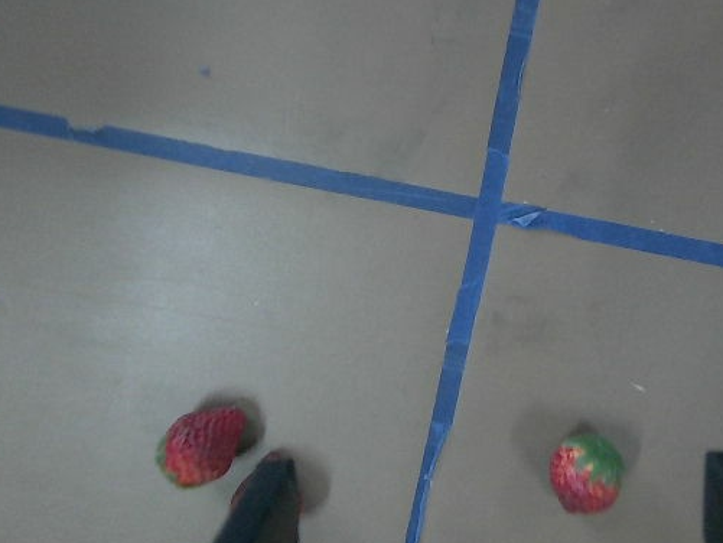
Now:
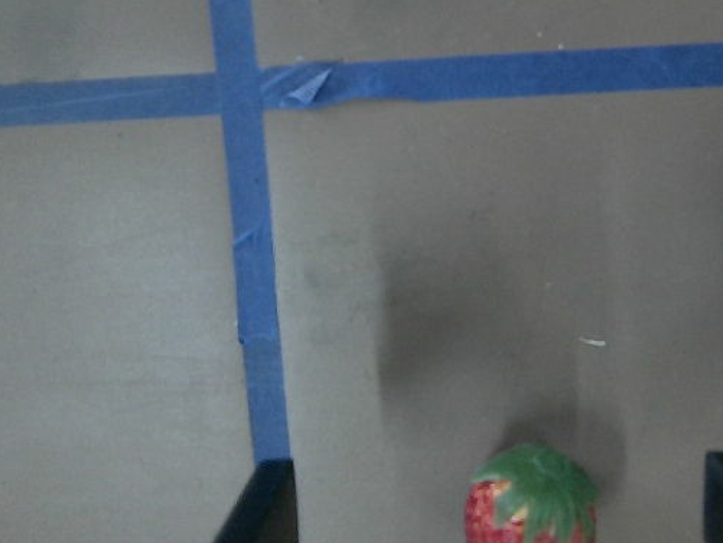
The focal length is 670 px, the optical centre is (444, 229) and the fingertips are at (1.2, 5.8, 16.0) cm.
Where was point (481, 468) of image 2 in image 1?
[566, 440]
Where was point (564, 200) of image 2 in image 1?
[643, 309]
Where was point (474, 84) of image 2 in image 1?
[611, 237]
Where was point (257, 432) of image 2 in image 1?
[440, 393]
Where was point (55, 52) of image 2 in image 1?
[394, 166]
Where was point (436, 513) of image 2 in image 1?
[527, 462]
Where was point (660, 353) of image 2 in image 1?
[673, 405]
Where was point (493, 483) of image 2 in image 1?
[575, 449]
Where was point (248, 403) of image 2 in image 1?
[440, 377]
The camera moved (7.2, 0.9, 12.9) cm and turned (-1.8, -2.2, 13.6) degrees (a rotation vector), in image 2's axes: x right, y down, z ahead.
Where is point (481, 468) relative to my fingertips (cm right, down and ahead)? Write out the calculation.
In image 1: (566, 440)
Lens distortion: small
Without the rotation = (566, 440) rotated by (1.8, 2.2, -13.6) degrees = (635, 382)
Disparity in x = 635 − 481 = 154 px
Pixels from centre = 635 − 444 = 191 px
Depth = (focal length × move right − pixels from centre × move ahead) / disparity = (670 × 7.2 − 191 × 12.9) / 154 = (4824 − 2463.9) / 154 = 2360.1 / 154 = 15.3 cm
Right of the camera = (x − centre x) × depth / focal length = (481 − 444) × 15.3 / 670 = 0.8 cm
Down from the camera = (y − centre y) × depth / focal length = (468 − 229) × 15.3 / 670 = 5.5 cm
From the fingertips = (right, down, depth) − fingertips = (0.8, 5.5, 15.3) − (1.2, 5.8, 16.0) = (-0.4, -0.3, -0.7) cm
Would closing now pinch that exact spot? yes
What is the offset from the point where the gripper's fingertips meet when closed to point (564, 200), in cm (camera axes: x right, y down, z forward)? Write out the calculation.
In image 1: (643, 309)
Lens distortion: small
Without the rotation = (643, 309) rotated by (1.8, 2.2, -13.6) degrees = (682, 236)
Disparity in x = 682 − 564 = 118 px
Pixels from centre = 682 − 444 = 238 px
Depth = (focal length × move right − pixels from centre × move ahead) / disparity = (670 × 7.2 − 238 × 12.9) / 118 = (4824 − 3070.2) / 118 = 1753.8 / 118 = 14.9 cm
Right of the camera = (x − centre x) × depth / focal length = (564 − 444) × 14.9 / 670 = 2.7 cm
Down from the camera = (y − centre y) × depth / focal length = (200 − 229) × 14.9 / 670 = -0.6 cm
From the fingertips = (right, down, depth) − fingertips = (2.7, -0.6, 14.9) − (1.2, 5.8, 16.0) = (1.5, -6.4, -1.1) cm
Would closing now pinch that exact spot? no
